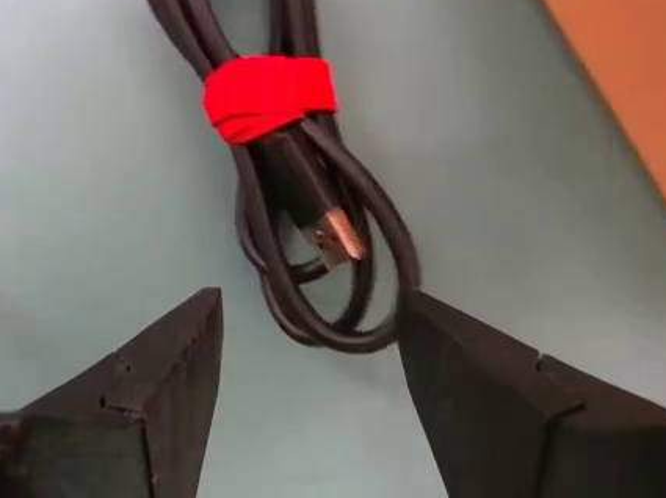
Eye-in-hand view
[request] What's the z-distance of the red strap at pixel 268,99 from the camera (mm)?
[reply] 117
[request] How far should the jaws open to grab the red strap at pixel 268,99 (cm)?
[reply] 1.8
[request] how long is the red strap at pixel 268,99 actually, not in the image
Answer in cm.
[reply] 3.1
